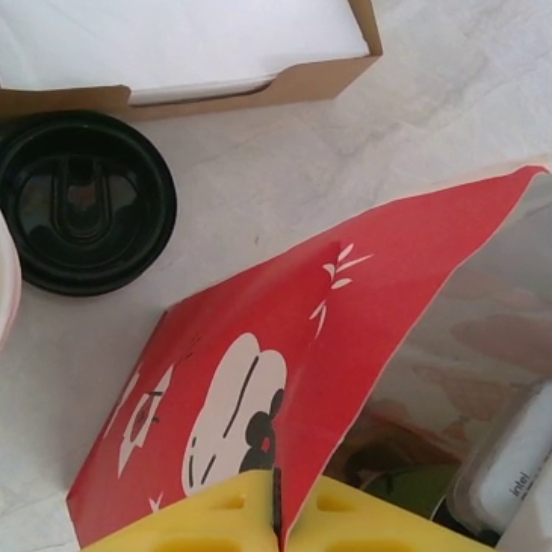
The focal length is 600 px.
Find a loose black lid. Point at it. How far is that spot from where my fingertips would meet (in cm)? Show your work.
Where the fingertips would meet: at (283, 506), depth ≈ 9.3 cm
Loose black lid: at (80, 200), depth ≈ 29.9 cm
Forward = object depth − fingertip depth = 29.9 − 9.3 = 20.6 cm
Right of the fingertips ≈ -10.0 cm
Down from the fingertips ≈ -7.6 cm
Straight-line distance = √(forward² + right² + down²) = √(20.6² + (-10.0)² + (-7.6)²) = 24.1 cm
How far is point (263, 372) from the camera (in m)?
0.12
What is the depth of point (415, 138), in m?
0.40
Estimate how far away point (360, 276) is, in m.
0.10
